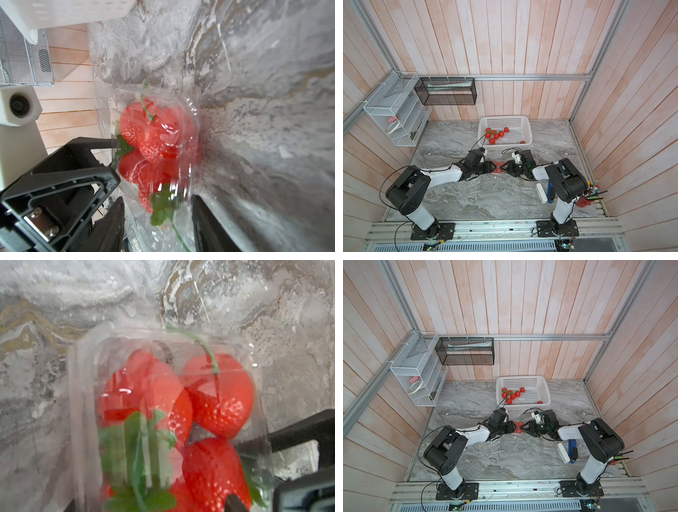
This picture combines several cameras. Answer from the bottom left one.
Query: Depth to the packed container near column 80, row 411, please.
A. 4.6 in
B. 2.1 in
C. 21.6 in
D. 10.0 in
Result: A
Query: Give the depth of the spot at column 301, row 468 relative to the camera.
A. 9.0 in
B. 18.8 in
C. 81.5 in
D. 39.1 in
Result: A
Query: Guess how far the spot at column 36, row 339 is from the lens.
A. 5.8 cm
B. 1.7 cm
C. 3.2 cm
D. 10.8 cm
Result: D
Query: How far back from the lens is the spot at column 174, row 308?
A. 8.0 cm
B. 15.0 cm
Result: B
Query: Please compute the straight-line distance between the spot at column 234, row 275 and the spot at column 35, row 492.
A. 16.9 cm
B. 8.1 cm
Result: A
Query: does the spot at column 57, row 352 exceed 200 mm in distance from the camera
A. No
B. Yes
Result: A
